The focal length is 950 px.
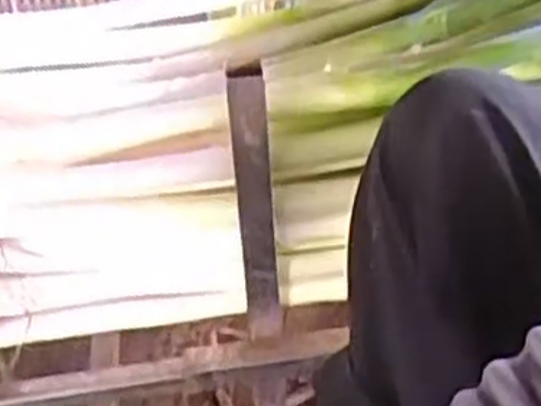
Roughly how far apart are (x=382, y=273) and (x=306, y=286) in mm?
188

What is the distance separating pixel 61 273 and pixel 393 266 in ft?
0.935

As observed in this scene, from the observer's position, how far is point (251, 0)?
868 millimetres

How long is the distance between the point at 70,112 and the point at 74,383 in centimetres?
21.0

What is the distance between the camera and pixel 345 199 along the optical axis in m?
0.722

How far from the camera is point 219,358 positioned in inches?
29.03

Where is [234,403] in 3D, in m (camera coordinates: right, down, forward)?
(-0.034, 0.197, 0.939)

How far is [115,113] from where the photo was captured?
0.733 m

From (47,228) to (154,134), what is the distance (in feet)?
0.342

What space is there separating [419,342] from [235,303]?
22.4 cm

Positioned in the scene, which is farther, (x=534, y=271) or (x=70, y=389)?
(x=70, y=389)

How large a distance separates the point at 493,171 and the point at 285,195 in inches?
9.41

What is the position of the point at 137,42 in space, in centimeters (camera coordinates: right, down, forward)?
(-11.7, -14.4, 87.4)

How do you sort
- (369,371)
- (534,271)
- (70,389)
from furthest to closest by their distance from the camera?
(70,389) → (369,371) → (534,271)

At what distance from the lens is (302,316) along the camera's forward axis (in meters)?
0.775

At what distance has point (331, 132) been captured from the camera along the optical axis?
0.683 meters

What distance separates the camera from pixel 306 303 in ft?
2.538

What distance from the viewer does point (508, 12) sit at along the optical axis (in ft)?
2.337

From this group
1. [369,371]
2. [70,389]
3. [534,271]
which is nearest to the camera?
[534,271]

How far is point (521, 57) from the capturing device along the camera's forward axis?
649 mm

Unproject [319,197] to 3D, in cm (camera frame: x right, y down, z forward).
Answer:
(3.8, -0.4, 71.9)

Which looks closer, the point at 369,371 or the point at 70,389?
the point at 369,371
